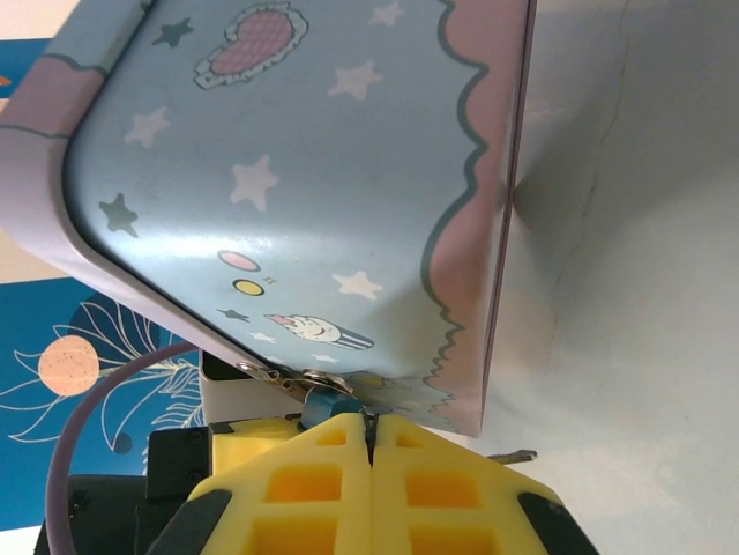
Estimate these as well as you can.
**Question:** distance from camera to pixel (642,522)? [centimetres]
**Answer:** about 15.4 cm

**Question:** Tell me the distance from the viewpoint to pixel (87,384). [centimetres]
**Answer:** about 78.6 cm

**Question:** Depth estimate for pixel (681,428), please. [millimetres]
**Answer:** about 132 mm

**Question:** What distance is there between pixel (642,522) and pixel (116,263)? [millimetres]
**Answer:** about 181 mm

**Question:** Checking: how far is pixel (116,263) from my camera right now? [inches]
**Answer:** about 2.9 in

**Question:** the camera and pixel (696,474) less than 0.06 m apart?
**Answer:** no

